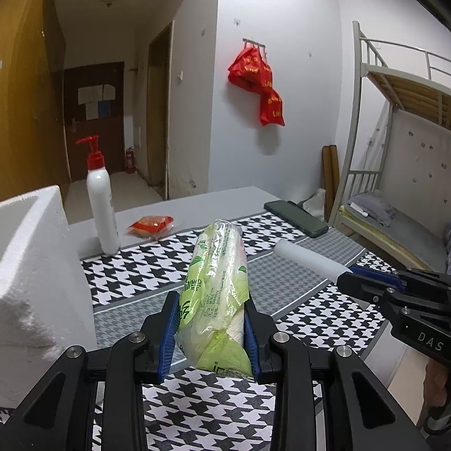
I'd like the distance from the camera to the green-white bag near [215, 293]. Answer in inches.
3.9 inches
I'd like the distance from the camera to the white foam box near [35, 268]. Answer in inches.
4.0 inches
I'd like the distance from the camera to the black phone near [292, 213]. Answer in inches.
19.3 inches
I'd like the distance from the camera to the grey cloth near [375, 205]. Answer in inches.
48.1 inches
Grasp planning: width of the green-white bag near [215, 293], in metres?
0.035 metres
